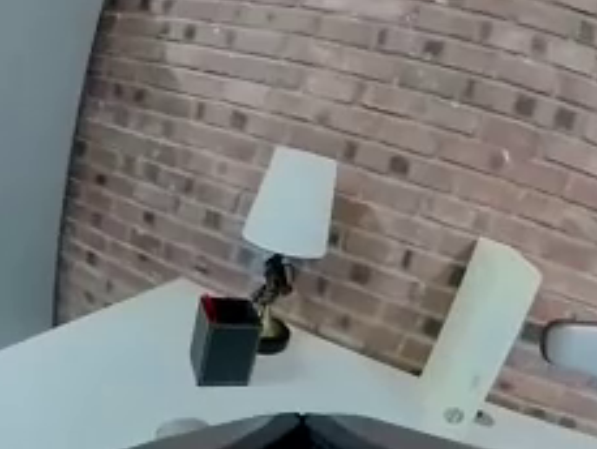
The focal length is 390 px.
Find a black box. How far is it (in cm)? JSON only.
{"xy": [225, 325], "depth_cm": 57.0}
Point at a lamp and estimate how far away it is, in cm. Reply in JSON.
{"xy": [290, 220], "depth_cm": 67.6}
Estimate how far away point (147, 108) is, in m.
0.93
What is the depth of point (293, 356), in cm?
75.6
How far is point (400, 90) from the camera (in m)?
0.75
